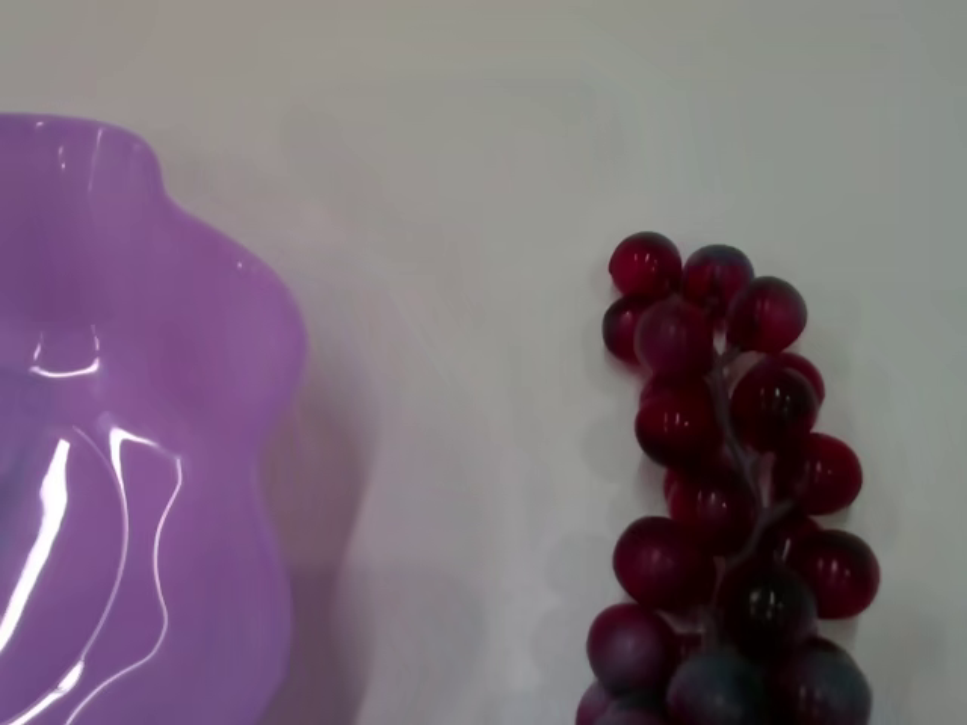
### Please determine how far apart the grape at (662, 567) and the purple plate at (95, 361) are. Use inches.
Approx. 6.8in

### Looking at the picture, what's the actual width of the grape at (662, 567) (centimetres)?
Approx. 2.3cm

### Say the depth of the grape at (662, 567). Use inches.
Approx. 8.5in

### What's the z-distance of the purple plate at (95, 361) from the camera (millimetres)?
Approx. 270mm

